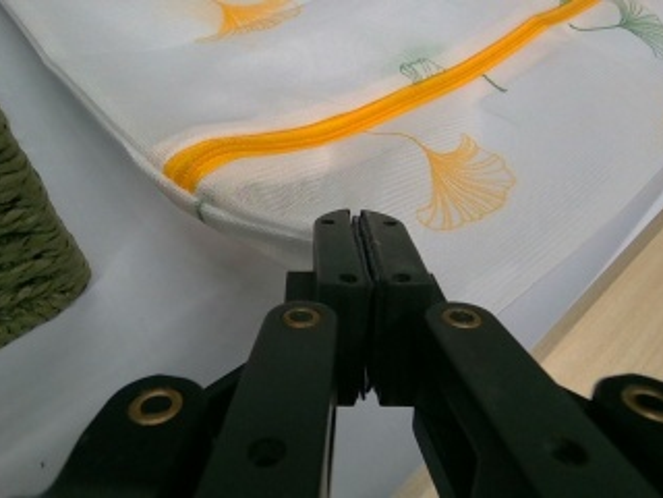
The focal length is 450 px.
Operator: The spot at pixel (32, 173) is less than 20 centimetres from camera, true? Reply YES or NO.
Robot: YES
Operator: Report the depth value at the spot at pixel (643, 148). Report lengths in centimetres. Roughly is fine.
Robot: 22 centimetres from the camera.
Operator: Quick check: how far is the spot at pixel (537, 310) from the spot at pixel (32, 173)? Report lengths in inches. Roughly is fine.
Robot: Just about 6 inches.
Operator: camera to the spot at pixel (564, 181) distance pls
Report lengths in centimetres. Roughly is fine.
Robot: 20 centimetres, roughly.
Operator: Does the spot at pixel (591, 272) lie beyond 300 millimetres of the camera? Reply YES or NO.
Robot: NO
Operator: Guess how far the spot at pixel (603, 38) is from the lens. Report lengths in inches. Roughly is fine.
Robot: The spot at pixel (603, 38) sits about 10 inches away.
